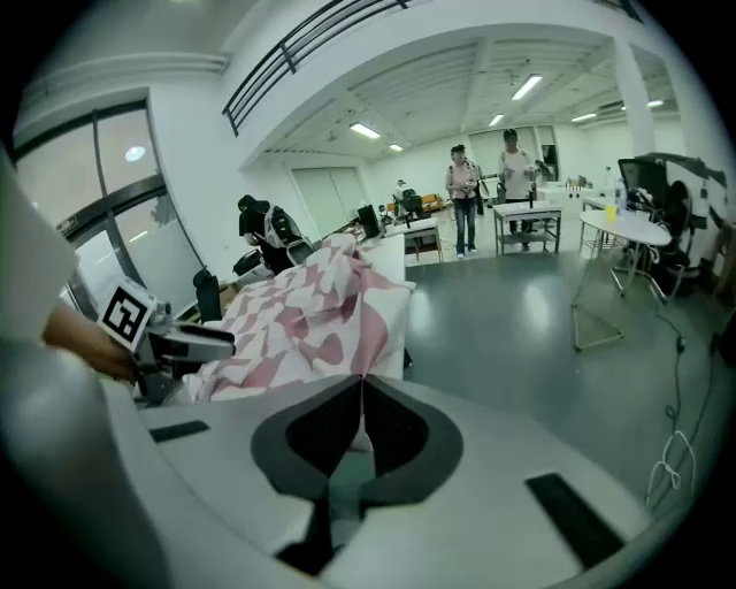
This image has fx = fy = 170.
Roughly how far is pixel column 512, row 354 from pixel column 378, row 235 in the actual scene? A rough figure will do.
5.4m
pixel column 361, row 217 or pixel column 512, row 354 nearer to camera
pixel column 512, row 354
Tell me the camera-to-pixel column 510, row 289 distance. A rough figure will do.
1.2m
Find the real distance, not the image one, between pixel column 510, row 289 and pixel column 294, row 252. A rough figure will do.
2.0m
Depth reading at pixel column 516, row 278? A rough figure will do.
1.3m
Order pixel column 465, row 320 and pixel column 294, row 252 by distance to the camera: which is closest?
pixel column 465, row 320
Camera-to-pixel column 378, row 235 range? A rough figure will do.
5.7m
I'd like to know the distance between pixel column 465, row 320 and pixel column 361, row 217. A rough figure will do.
5.2m
